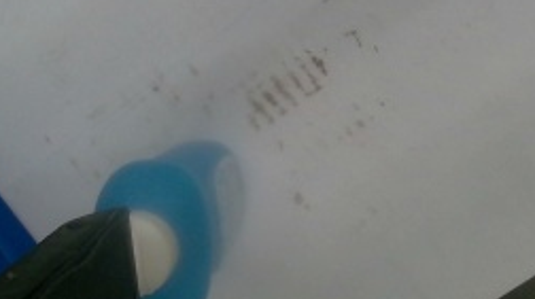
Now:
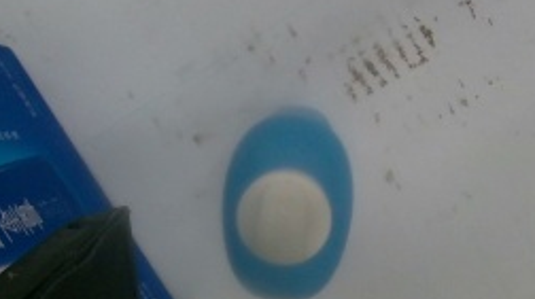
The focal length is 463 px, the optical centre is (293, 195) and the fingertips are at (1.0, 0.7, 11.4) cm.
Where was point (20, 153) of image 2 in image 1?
out of view
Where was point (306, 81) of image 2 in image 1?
[211, 115]
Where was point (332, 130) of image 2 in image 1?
[239, 159]
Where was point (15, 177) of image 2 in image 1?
out of view
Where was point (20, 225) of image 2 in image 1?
out of view
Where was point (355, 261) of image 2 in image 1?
[275, 280]
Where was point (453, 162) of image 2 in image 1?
[356, 180]
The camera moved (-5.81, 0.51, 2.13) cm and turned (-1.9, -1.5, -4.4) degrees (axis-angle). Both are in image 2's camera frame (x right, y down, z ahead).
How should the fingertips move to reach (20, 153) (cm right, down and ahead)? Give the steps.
In image 1: out of view, so can't triangulate
Estimated depth ≈ 27.8 cm
Right of the camera ≈ -16.6 cm
Down from the camera ≈ -2.5 cm
Offset = (right, down, depth) − fingertips = (-16.6, -2.5, 27.8) − (1.0, 0.7, 11.4) = (-17.6, -3.2, 16.4) cm
Between the fingers? no
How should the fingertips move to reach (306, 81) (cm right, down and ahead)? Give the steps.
In image 1: (211, 115)
Lens distortion: small
Without the rotation = (211, 115) rotated by (1.9, 1.5, 4.4) degrees = (230, 94)
Shift in x = 230 − 306 = -76 px
Pixels from centre = 230 − 293 = -63 px
Depth = (focal length × move right − pixels from centre × move ahead) / shift = (463 × (-5.81) − (-63) × 2.13) / (-76) = (-2690.03 − (-134.19)) / (-76) = -2555.84 / (-76) = 33.6 cm
Right of the camera = (x − centre x) × depth / focal length = (306 − 293) × 33.6 / 463 = 0.9 cm
Down from the camera = (y − centre y) × depth / focal length = (81 − 195) × 33.6 / 463 = -8.3 cm
Offset = (right, down, depth) − fingertips = (0.9, -8.3, 33.6) − (1.0, 0.7, 11.4) = (-0.1, -9.0, 22.2) cm
Between the fingers? no
